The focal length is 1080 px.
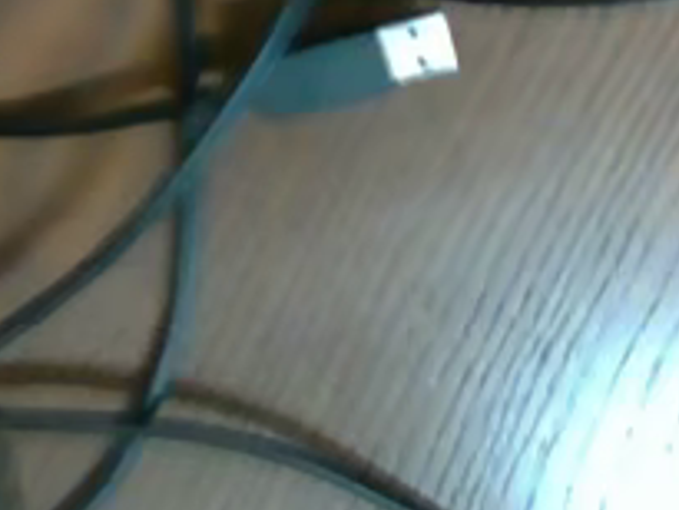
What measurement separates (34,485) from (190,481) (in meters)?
0.033

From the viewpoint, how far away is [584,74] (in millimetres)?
222

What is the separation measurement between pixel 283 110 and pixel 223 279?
39 millimetres

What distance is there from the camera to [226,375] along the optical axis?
0.784 ft

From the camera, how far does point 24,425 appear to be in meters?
0.241

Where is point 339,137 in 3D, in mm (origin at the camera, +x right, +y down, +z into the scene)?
(0, -25, 225)

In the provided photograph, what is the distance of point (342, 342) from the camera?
0.237 metres

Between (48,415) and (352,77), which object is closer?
(352,77)

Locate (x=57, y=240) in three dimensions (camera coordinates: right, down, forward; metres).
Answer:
(-0.059, -0.004, 0.230)

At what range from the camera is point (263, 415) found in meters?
0.241

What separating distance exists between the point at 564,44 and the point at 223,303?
91mm

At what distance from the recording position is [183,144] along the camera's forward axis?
0.736 ft

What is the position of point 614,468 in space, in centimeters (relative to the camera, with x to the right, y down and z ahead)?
(6.2, 4.8, 24.6)

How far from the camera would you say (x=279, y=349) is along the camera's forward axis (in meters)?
0.238

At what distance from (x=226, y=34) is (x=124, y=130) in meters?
0.029

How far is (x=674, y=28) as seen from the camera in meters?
0.220

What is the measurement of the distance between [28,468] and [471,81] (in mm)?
127

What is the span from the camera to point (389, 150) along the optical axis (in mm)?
226

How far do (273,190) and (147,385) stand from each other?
0.051m
